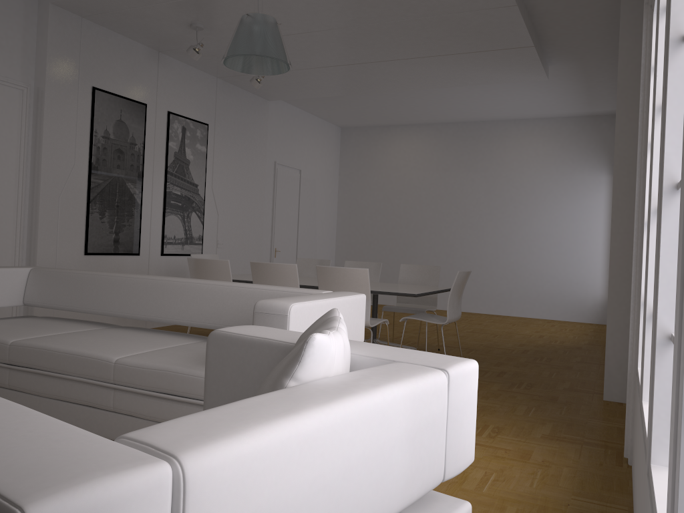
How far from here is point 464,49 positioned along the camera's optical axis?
21.4ft

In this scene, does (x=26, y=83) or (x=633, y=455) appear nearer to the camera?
(x=633, y=455)

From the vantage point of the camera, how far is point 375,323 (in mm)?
4956

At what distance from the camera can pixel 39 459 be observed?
659mm

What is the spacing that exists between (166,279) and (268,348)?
2118mm

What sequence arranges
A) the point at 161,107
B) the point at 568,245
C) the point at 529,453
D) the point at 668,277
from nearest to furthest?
the point at 668,277 < the point at 529,453 < the point at 161,107 < the point at 568,245

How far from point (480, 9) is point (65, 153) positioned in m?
4.28

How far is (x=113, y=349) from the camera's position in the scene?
2.96m

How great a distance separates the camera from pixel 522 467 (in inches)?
120

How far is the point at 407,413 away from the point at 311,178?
10006 millimetres

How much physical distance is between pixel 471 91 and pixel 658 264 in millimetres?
7647

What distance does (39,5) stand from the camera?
5.80m

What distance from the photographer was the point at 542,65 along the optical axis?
6.95 metres

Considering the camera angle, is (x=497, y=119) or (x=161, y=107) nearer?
(x=161, y=107)

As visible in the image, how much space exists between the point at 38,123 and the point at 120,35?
1.46 metres

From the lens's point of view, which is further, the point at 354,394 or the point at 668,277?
the point at 668,277

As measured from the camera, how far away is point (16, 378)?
3.09 meters

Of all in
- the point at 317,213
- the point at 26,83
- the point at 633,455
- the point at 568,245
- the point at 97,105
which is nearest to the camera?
the point at 633,455

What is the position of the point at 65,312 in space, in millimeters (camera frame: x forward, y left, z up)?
(6049, 2821, -696)

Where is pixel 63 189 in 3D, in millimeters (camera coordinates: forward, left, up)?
(5972, 2805, 552)

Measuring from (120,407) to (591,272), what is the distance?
889 cm

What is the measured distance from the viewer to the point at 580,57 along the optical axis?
7.14 m

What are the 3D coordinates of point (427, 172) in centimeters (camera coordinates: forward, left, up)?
(1123, -161, 135)
